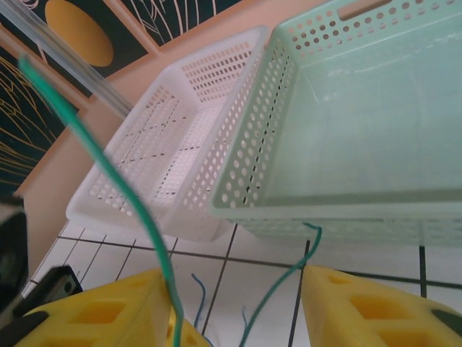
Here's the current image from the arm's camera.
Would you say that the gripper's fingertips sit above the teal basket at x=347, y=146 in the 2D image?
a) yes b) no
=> b
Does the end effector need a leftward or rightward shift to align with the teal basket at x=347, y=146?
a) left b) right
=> b
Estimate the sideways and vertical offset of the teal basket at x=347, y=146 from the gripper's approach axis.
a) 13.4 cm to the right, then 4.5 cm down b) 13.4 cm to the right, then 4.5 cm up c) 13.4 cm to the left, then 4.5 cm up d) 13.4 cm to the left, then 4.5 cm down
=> a
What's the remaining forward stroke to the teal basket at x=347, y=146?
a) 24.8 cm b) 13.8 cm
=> a
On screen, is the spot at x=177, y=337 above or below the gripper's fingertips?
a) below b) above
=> a
